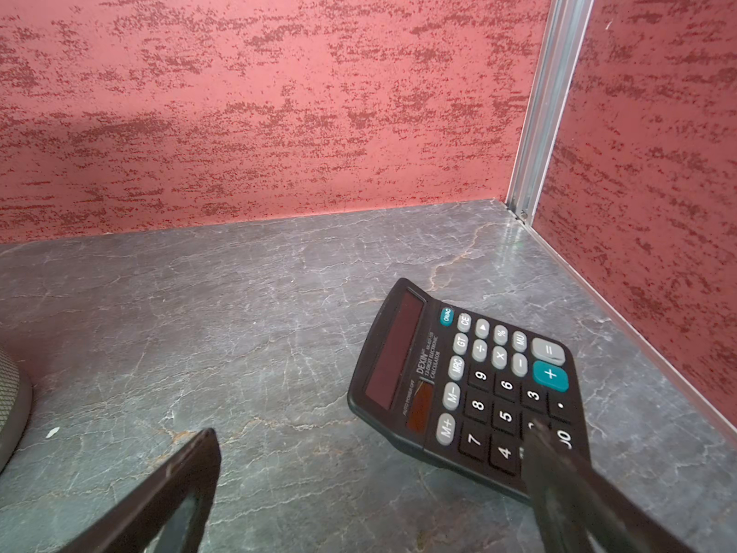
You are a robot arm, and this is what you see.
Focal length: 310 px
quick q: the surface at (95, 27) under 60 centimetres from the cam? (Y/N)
Y
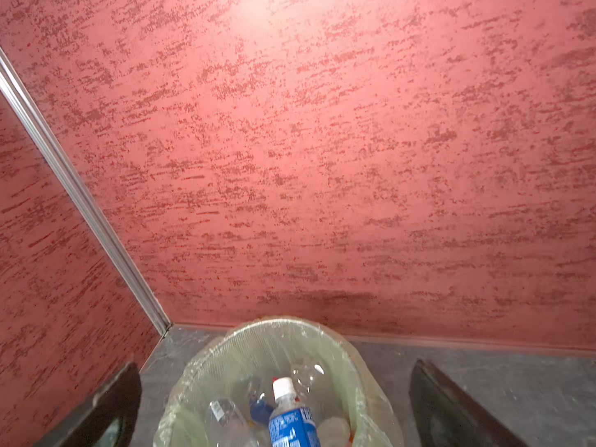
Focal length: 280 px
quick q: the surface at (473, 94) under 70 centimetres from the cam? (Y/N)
Y
